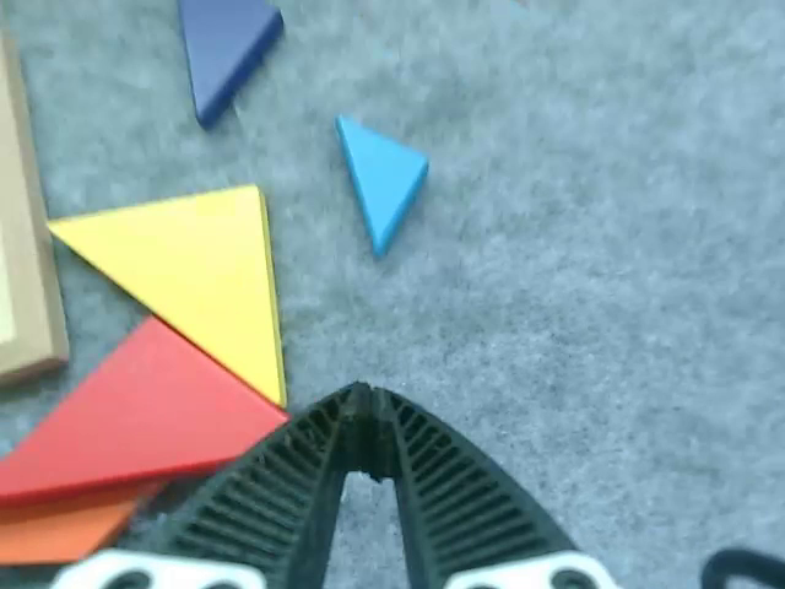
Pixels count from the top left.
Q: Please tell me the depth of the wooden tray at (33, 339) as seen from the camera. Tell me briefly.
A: Estimated at 164 mm.
